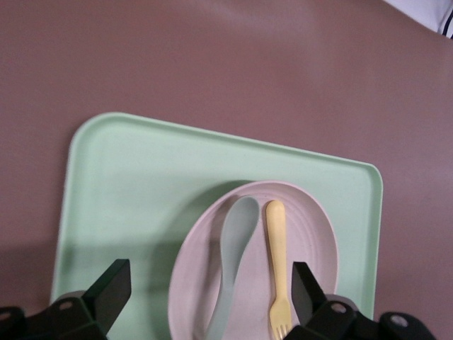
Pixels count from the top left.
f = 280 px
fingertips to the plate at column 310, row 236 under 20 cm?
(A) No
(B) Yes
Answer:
B
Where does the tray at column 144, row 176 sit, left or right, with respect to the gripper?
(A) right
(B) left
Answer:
B
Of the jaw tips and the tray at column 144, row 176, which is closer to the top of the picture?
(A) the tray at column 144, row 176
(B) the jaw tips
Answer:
A
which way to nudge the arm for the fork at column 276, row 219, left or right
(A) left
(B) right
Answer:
B
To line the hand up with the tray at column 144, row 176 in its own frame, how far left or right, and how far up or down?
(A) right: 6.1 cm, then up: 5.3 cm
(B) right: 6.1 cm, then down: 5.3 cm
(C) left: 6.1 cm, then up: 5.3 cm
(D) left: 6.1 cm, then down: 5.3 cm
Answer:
C
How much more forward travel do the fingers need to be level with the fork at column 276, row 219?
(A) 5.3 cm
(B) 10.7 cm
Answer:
B
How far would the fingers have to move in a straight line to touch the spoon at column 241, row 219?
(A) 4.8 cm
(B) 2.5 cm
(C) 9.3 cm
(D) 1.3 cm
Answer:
C
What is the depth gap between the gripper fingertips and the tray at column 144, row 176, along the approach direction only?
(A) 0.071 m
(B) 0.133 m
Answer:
A
